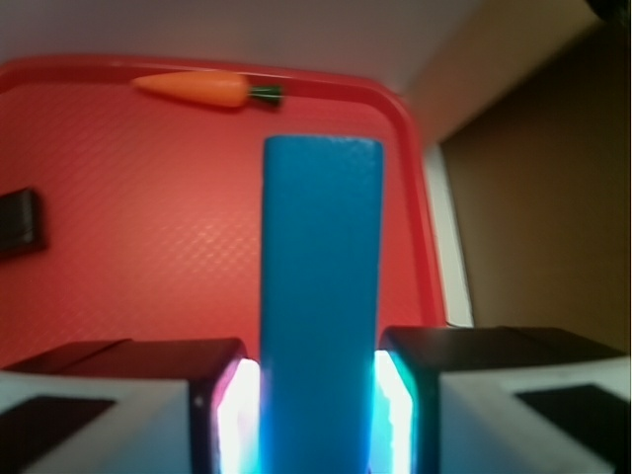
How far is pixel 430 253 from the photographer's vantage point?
0.315 m

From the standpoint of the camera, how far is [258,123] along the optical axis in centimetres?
30.7

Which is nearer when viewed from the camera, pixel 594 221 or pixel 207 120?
pixel 594 221

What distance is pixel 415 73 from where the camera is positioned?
32.5cm

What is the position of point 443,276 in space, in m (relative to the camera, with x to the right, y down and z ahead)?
(0.148, 0.035, 0.333)

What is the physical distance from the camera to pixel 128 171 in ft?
0.895

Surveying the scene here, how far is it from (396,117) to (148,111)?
0.799ft

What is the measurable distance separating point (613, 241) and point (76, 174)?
41.1 cm

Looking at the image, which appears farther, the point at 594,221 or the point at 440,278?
the point at 440,278

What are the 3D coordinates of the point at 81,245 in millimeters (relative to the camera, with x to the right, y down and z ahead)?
(-176, 3, 254)

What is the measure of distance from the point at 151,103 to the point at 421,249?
0.287 metres

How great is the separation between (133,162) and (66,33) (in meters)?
0.119

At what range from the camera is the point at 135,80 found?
28.2cm

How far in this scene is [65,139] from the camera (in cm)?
26.5

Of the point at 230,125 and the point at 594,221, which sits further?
the point at 230,125

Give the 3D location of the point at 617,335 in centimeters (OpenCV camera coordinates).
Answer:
(22.2, 6.5, 20.2)

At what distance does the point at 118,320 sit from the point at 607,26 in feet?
1.344

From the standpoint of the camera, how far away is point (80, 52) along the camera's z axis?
0.265 m

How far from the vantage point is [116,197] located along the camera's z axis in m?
0.267

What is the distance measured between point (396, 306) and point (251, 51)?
27.1 centimetres

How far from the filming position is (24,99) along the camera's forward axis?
26.1cm
